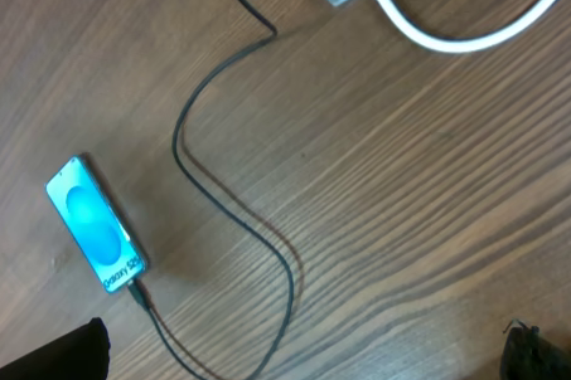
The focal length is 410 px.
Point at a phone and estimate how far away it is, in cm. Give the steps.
Location: (110, 247)
Edges: (61, 169), (130, 280)
Span in the image = √((130 − 61)² + (280 − 169)²) = 131 px
True span ≈ 14.4 cm
Depth = focal length × true span ÷ span in the image = 410 × 14.4 ÷ 131 = 45.1 cm
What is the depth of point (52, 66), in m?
0.438
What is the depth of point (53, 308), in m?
0.492
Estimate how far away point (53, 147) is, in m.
0.455
